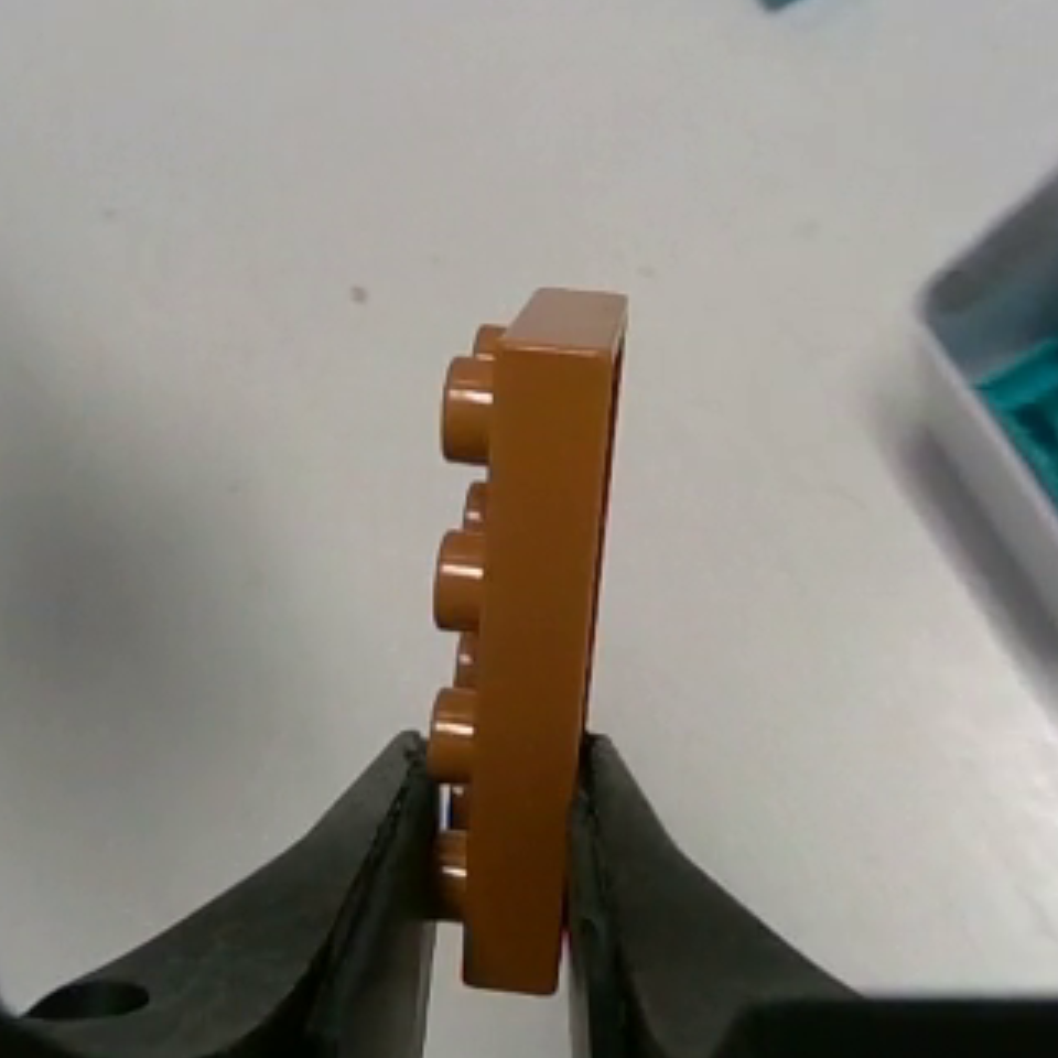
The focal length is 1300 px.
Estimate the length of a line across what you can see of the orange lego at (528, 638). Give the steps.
True span ≈ 1.3 cm
Endpoints: (446, 631), (591, 645)
Apparent span = √((591 - 446)² + (645 - 631)²) = 146 px
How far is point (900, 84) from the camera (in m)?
0.406
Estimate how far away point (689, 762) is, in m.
0.370
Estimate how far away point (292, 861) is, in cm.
10.5
